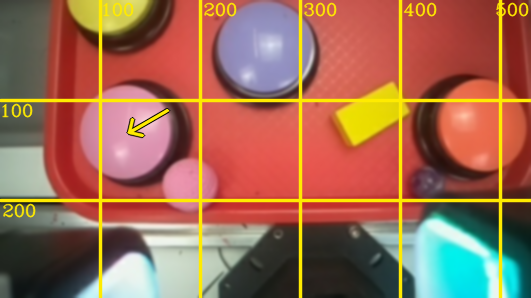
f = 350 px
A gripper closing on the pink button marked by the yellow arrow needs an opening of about 0.070 m.
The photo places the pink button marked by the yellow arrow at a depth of 0.251 m.
